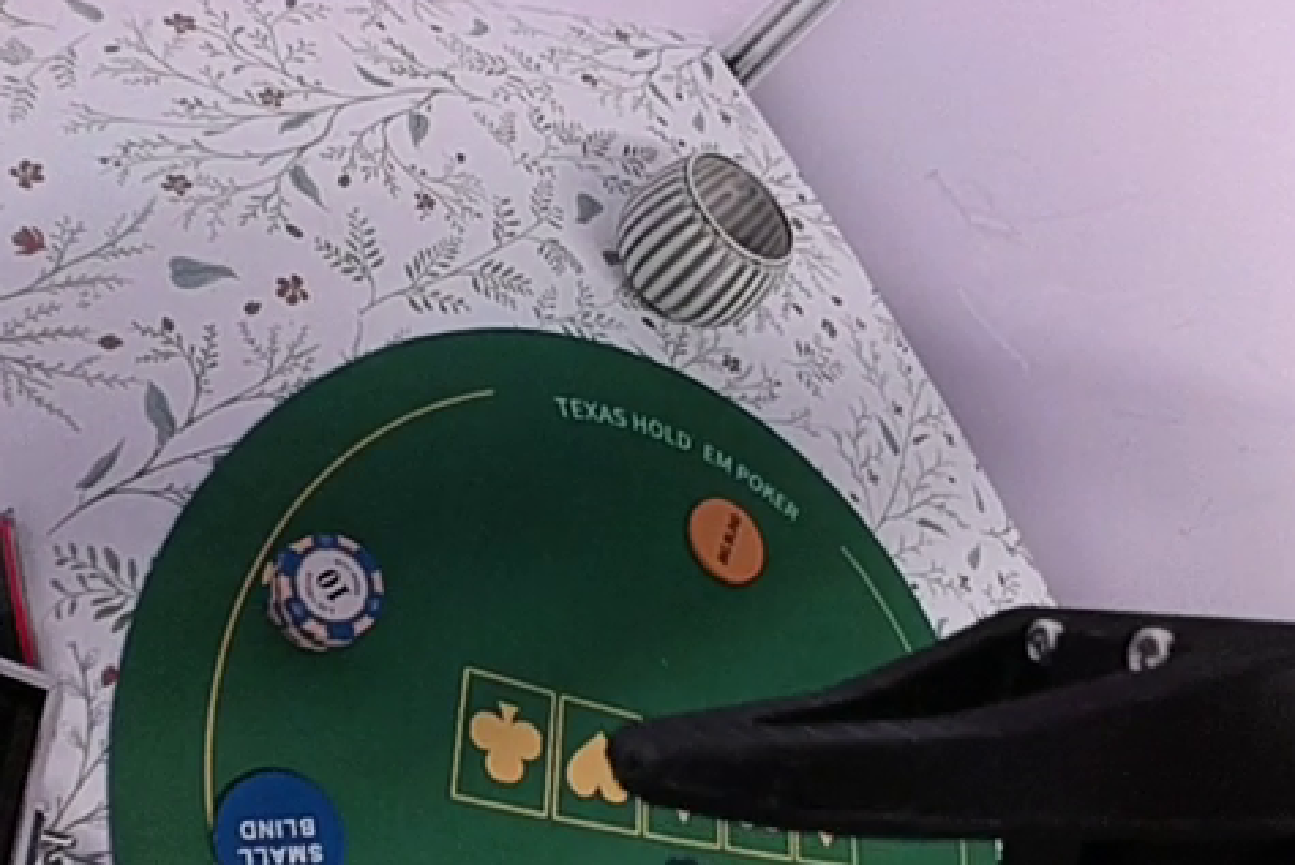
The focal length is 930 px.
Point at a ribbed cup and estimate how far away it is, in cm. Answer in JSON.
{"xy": [707, 236], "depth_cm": 48.6}
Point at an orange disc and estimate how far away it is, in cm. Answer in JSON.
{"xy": [726, 541], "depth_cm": 49.7}
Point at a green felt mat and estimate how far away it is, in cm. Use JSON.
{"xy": [426, 457], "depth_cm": 39.5}
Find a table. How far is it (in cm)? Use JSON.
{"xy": [290, 129], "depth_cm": 41.2}
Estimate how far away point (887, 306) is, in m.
0.811
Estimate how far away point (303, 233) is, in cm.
39.6
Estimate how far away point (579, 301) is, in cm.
50.4
